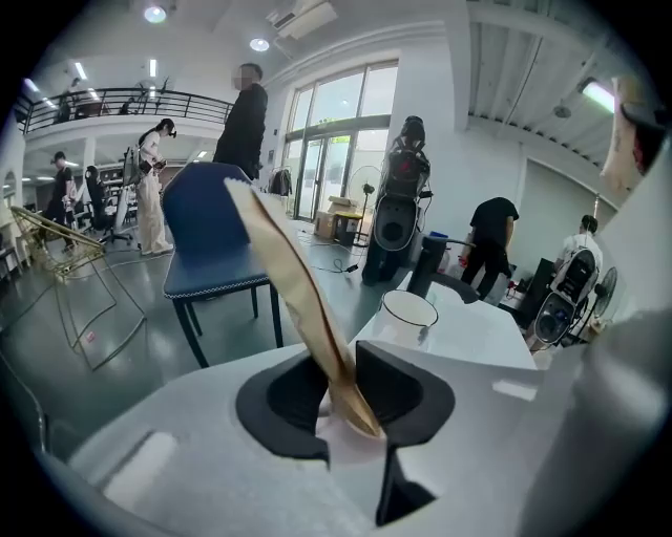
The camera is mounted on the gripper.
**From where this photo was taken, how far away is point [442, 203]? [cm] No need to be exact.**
That's 224 cm.

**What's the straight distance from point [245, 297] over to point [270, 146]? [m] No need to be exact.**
About 5.28 m apart.

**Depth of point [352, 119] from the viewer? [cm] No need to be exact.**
It's about 285 cm away.

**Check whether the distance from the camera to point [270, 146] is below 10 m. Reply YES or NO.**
YES

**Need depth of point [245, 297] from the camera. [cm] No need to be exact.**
It's 102 cm away.

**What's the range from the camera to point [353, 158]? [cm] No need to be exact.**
I'd say 319 cm.

